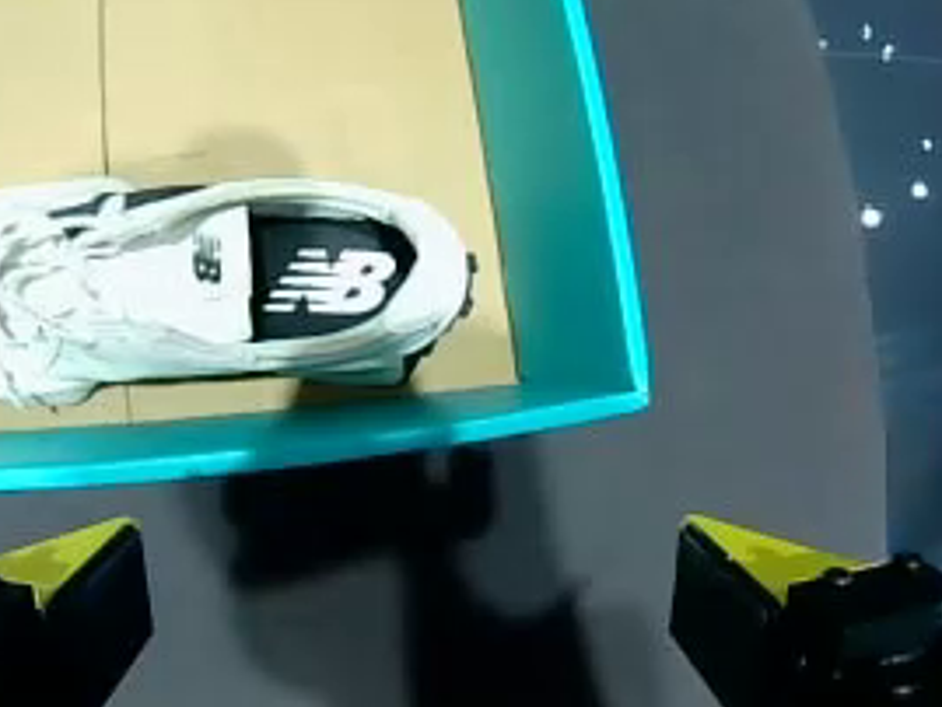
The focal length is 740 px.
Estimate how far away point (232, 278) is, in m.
0.280
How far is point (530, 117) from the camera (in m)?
0.339
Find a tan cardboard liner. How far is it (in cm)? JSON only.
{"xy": [288, 40], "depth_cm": 40.3}
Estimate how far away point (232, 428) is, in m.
0.302
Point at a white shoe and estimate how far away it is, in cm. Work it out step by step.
Pixel: (166, 285)
Edges: (175, 187), (175, 383)
Apparent span = 383 − 187 = 196 px
Physical span ≈ 7.9 cm
Distance from the camera = focal length × physical span ÷ apparent span = 740 × 7.9 ÷ 196 = 29.8 cm
